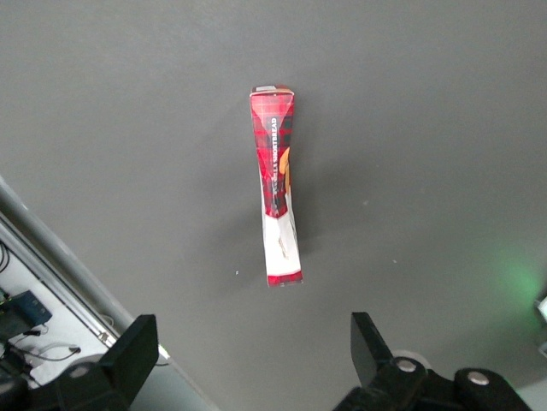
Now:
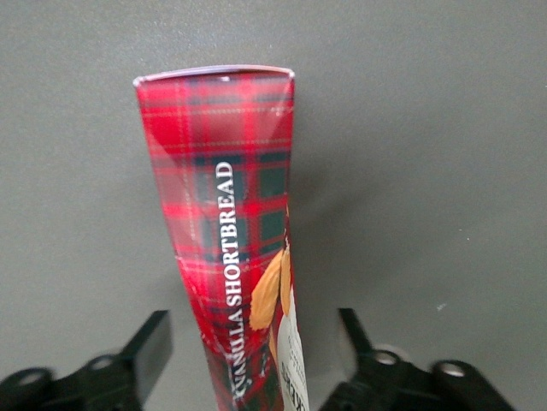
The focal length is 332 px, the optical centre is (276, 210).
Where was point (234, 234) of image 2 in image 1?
[276, 139]
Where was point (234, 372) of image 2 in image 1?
[274, 184]
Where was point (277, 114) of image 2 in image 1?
[289, 105]
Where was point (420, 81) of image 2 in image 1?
[350, 87]
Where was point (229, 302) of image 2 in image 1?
[273, 160]
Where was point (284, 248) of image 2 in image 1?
[289, 147]
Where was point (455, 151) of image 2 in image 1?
[368, 121]
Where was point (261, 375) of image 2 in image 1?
[281, 190]
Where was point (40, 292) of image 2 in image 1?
[167, 188]
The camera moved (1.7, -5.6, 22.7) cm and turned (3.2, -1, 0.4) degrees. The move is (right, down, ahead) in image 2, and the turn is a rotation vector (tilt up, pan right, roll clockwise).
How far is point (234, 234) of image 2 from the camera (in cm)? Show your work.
Same point in image 1: (276, 139)
Lens distortion: small
With the camera's turn undone = (276, 139) rotated by (-3.2, 1, -0.4) degrees = (281, 158)
Disparity in y = 158 - 234 = -76 px
Pixels from centre = 158 - 210 = -52 px
Depth = (focal length * move down - pixels from centre * move ahead) / disparity = (332 * (-5.6) - (-52) * 22.7) / (-76) = (-1859.2 - (-1180.4)) / (-76) = -678.8 / (-76) = 8.9 cm
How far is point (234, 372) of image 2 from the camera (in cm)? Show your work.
Same point in image 1: (274, 184)
Lens distortion: small
With the camera's turn undone = (274, 184) rotated by (-3.2, 1, -0.4) degrees = (280, 203)
Disparity in y = 203 - 372 = -169 px
Pixels from centre = 203 - 210 = -7 px
Depth = (focal length * move down - pixels from centre * move ahead) / disparity = (332 * (-5.6) - (-7) * 22.7) / (-169) = (-1859.2 - (-158.9)) / (-169) = -1700.3 / (-169) = 10.1 cm
